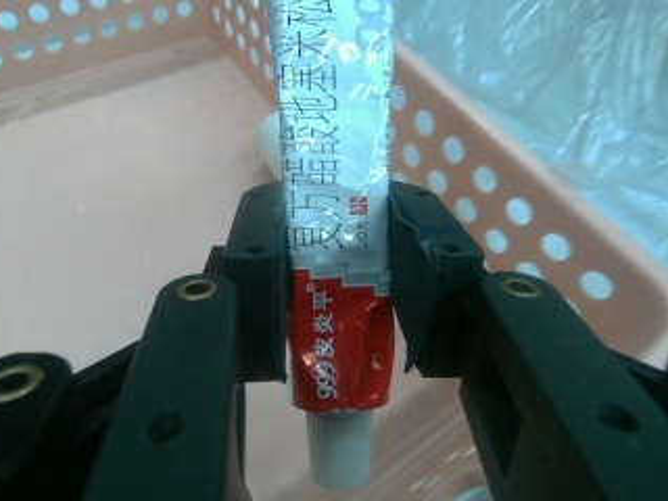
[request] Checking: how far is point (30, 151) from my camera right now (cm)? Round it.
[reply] 22 centimetres
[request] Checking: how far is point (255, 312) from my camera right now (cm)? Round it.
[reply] 8 centimetres
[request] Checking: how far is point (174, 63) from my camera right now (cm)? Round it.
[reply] 26 centimetres
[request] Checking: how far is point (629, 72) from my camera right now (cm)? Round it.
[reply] 30 centimetres
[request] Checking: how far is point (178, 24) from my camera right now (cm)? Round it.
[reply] 26 centimetres
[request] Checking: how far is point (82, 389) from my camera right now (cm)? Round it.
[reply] 7 centimetres
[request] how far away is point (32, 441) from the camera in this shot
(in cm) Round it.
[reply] 5 centimetres
